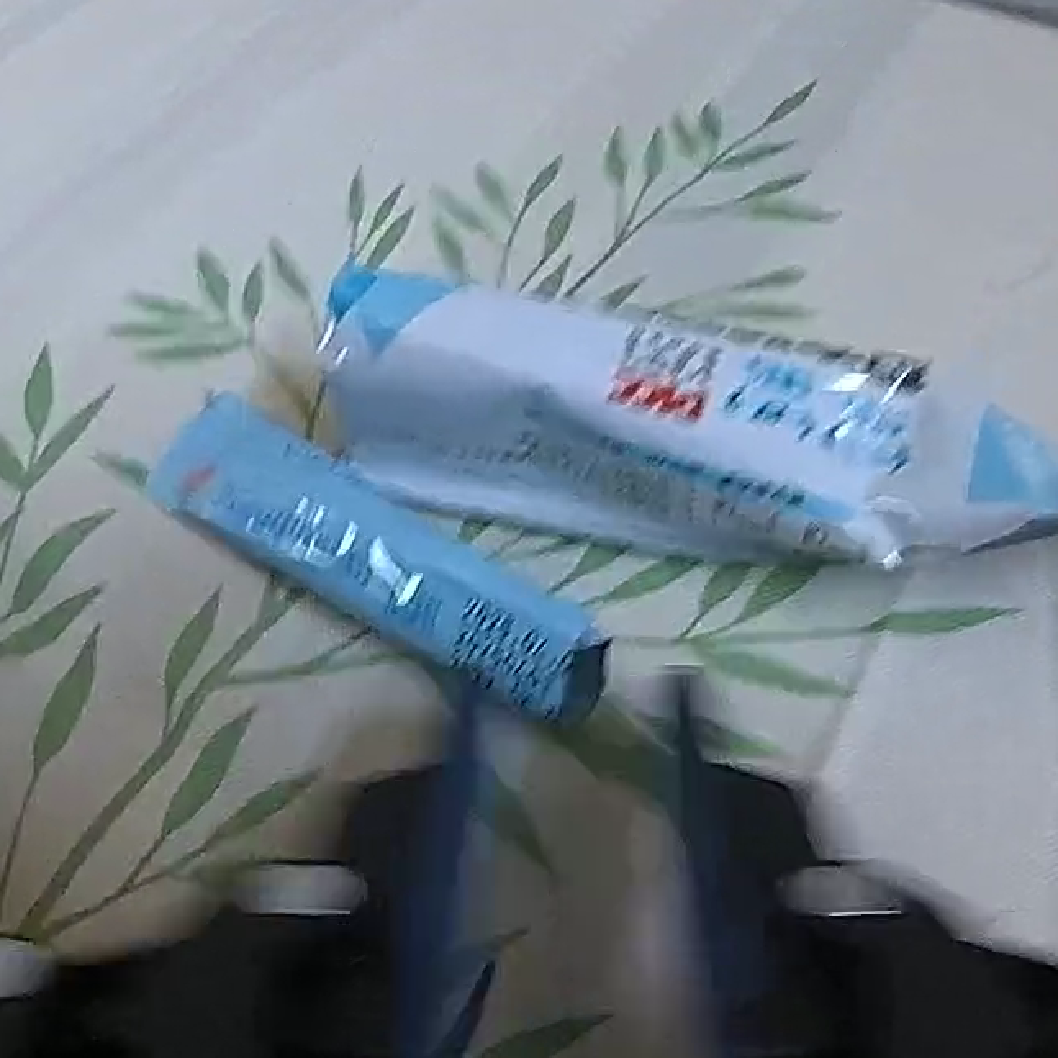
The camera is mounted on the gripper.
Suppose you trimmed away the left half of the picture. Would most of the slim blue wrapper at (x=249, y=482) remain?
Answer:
no
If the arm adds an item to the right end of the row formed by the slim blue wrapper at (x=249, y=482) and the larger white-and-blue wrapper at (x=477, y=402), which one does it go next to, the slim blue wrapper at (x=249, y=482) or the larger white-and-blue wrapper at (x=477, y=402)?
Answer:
the larger white-and-blue wrapper
